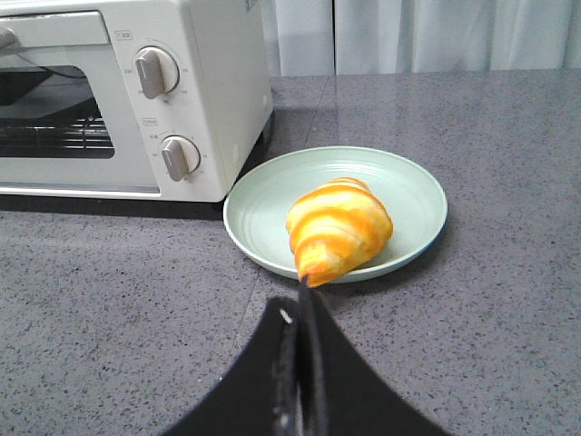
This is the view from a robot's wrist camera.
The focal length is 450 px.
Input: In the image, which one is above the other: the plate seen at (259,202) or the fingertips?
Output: the plate seen at (259,202)
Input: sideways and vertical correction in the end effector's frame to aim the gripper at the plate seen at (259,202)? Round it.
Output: left: 3 cm, down: 8 cm
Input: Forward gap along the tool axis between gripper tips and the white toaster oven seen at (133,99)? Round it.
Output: roughly 27 cm
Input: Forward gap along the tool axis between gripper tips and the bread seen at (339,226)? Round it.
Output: roughly 19 cm
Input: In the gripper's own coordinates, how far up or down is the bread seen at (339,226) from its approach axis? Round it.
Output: down: 5 cm
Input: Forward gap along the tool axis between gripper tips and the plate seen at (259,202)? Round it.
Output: roughly 31 cm
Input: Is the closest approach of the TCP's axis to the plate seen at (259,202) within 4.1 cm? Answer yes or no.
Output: no
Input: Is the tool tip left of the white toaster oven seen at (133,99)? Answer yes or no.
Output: no
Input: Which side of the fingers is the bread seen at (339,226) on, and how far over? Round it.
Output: right: 3 cm
